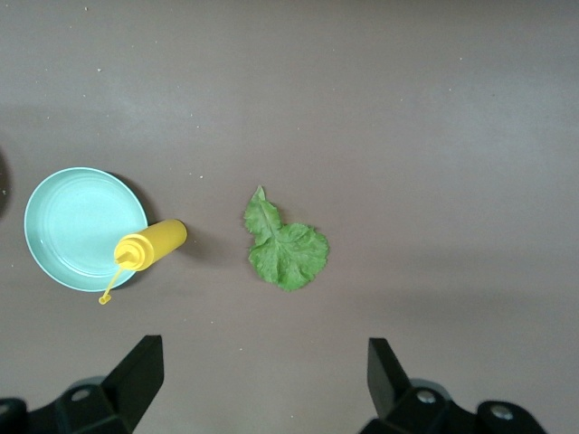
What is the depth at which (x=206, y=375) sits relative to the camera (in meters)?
0.601

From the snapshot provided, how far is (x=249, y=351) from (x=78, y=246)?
33.2 centimetres

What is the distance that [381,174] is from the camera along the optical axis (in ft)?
1.768

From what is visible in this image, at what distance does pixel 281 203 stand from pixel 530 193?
1.260 ft

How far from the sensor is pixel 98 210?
0.561m

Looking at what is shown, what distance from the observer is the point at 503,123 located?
0.521 meters

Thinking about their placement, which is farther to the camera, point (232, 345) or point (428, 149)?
point (232, 345)

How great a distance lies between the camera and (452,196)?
540 mm

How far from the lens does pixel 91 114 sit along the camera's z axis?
54.2 cm

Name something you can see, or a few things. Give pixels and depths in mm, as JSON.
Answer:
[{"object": "ruffled lettuce", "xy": [285, 249], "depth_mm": 551}]

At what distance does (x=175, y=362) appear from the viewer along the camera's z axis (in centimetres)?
60.0

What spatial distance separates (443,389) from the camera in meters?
0.587

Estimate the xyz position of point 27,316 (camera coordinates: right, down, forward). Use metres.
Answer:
(-0.455, 0.168, 0.597)

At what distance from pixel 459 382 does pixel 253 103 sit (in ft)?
1.858

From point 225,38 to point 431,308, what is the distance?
0.530 meters

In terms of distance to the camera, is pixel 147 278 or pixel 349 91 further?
pixel 147 278

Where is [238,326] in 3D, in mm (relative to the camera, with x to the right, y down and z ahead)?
(-89, 182, 586)
